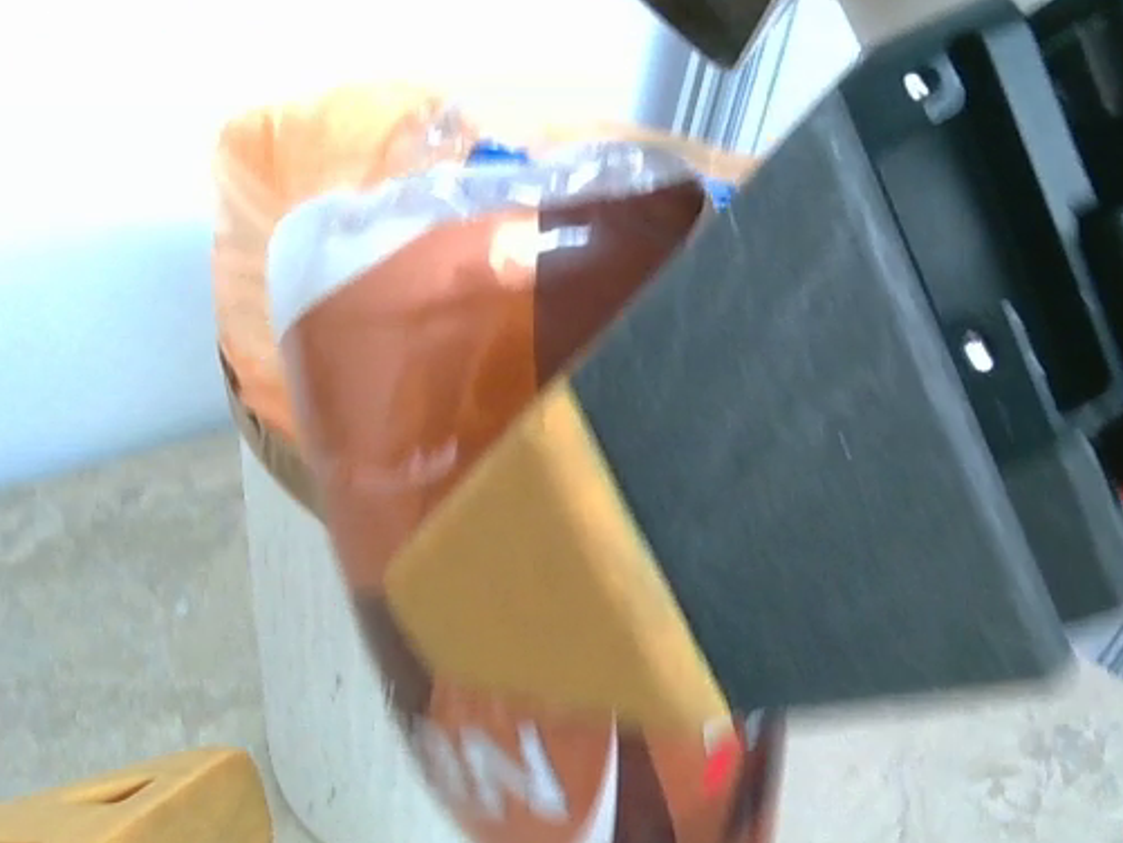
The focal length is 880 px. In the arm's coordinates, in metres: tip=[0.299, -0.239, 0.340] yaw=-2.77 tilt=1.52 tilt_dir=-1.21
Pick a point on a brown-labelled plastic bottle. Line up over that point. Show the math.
Brown-labelled plastic bottle: pixel (516, 375)
Going straight down, the gripper lands at: (693, 777)
Gap right in the picture ≈ -0.028 m
Gap up in the picture ≈ 0.024 m
Picture right, in the arm's axes = (cos(yaw), sin(yaw)) = (cos(-2.77), sin(-2.77)) = (-0.932, -0.363)
Picture up, in the arm's axes = (-sin(yaw), cos(yaw)) = (0.363, -0.932)
Move = gap right × picture right + gap up × picture up = -0.028 × (-0.932, -0.363) + 0.024 × (0.363, -0.932) = (0.035, -0.012) m
New position = tip + move = (0.299, -0.239) + (0.035, -0.012) = (0.334, -0.251) m
Length of the move = √(0.035² + (-0.012)²) = 0.037 m
Lined up to begin with (within 0.02 m)? 0.037 ≥ 0.02, so no
